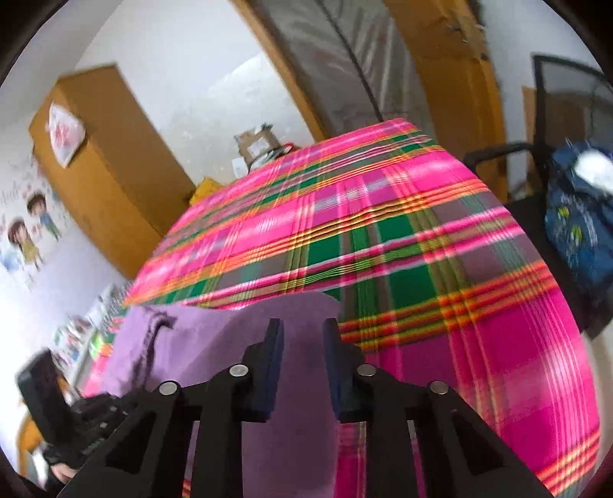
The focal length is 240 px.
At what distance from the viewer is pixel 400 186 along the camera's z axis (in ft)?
0.909

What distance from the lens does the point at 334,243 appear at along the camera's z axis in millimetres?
259

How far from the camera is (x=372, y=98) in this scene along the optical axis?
130.7 centimetres

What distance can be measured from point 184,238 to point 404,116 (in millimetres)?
1672

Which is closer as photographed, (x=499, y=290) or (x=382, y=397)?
(x=382, y=397)

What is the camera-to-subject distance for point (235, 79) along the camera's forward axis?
1031mm

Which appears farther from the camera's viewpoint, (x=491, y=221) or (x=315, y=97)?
(x=315, y=97)

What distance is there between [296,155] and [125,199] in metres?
1.091

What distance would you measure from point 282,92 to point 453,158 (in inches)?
47.29

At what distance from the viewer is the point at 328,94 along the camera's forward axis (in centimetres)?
129.8

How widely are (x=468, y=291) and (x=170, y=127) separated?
6.097 ft

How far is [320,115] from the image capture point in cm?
138.7

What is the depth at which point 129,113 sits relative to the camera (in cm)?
103.3

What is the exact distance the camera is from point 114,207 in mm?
1043

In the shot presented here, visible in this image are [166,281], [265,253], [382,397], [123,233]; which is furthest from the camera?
[123,233]

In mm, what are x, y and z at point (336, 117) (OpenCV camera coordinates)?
(217, -1017, 1414)

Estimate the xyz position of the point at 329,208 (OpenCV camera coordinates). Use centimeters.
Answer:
(3.2, -7.4, 31.6)
